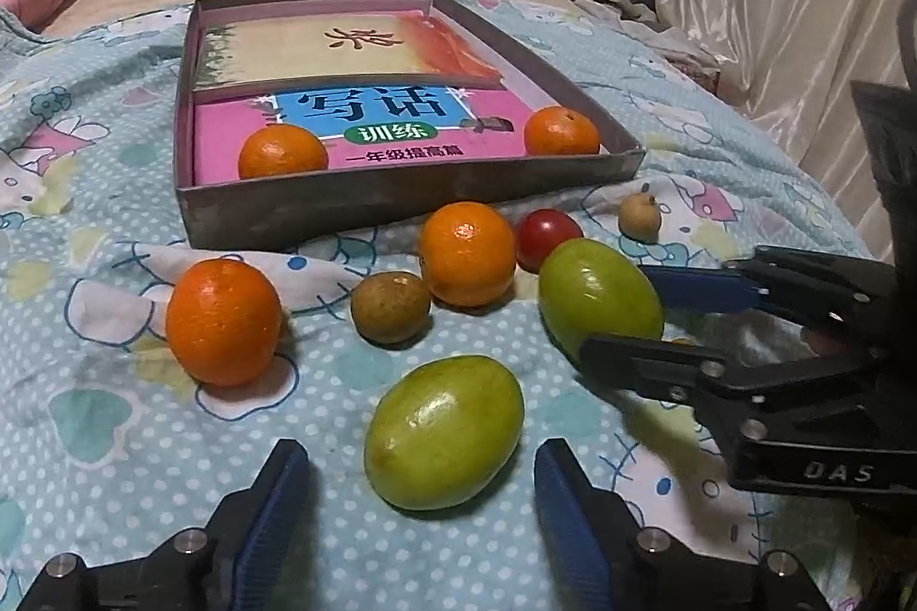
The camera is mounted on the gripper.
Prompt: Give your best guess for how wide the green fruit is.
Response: About 51 millimetres.

